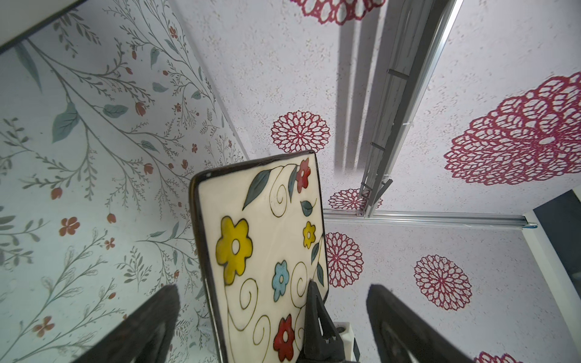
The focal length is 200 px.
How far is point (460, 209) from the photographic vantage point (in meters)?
0.775

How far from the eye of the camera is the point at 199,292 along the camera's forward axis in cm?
38.9

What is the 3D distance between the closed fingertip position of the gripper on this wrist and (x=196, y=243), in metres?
0.058

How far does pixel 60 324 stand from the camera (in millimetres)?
188

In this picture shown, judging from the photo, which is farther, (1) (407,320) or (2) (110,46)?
(2) (110,46)

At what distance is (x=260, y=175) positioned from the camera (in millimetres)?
178

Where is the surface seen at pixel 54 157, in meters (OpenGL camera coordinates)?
(-0.199, 0.019, -0.185)

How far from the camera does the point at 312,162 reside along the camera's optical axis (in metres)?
0.276

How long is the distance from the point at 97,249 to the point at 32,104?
13.9 centimetres

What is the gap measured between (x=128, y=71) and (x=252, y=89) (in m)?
0.281

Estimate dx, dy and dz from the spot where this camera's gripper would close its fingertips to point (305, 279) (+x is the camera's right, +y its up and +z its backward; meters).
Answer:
(0.042, -0.070, -0.168)

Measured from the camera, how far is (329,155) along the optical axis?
0.647 metres

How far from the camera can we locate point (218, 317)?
0.135 metres

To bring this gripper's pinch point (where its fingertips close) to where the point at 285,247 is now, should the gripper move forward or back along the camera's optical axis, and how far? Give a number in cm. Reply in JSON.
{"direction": "forward", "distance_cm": 12.7}

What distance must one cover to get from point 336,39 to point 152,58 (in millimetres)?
315

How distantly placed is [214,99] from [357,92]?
0.321 metres

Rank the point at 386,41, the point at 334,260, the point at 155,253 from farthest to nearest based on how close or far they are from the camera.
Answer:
the point at 334,260, the point at 386,41, the point at 155,253

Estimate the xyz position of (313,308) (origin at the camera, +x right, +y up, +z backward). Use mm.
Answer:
(51, -150, -255)

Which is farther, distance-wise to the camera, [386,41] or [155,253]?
[386,41]

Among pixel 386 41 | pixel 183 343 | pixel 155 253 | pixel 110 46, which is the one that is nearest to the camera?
pixel 110 46

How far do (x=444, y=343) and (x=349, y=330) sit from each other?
1.005ft

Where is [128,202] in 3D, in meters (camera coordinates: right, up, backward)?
(-0.179, -0.026, -0.253)

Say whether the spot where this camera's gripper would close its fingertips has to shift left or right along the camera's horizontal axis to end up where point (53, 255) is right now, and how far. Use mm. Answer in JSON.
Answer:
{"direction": "left", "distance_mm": 197}

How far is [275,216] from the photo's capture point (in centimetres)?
20.4

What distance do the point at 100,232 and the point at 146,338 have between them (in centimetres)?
21.4

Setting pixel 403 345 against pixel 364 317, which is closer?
pixel 403 345

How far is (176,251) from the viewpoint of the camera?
33.2 centimetres
